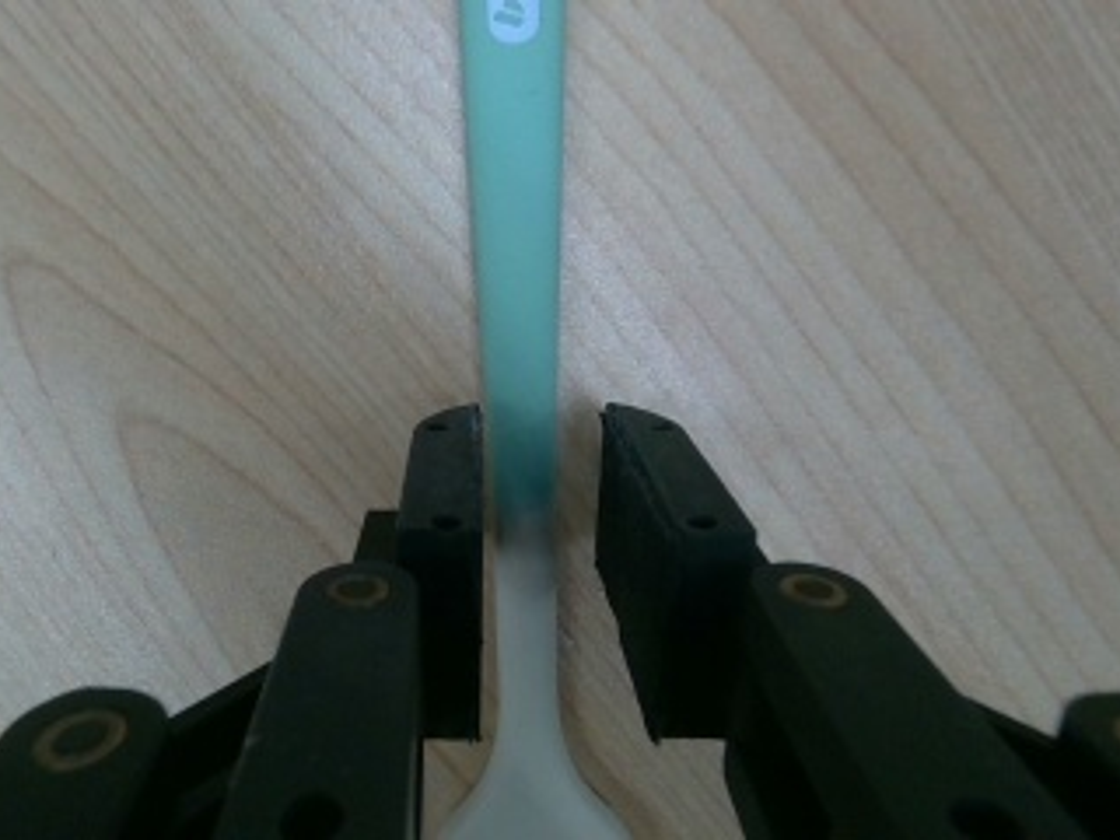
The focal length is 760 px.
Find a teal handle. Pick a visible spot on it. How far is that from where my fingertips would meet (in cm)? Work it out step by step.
Where the fingertips would meet: at (538, 463), depth ≈ 11.2 cm
Teal handle: at (523, 348), depth ≈ 11.2 cm
Forward = object depth − fingertip depth = 11.2 − 11.2 = 0.0 cm
Right of the fingertips ≈ -0.2 cm
Down from the fingertips ≈ -1.7 cm
Total distance = √(forward² + right² + down²) = √(0.0² + (-0.2)² + (-1.7)²) = 1.7 cm
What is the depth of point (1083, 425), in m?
0.117
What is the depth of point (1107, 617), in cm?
11.9
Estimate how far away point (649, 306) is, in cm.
11.4
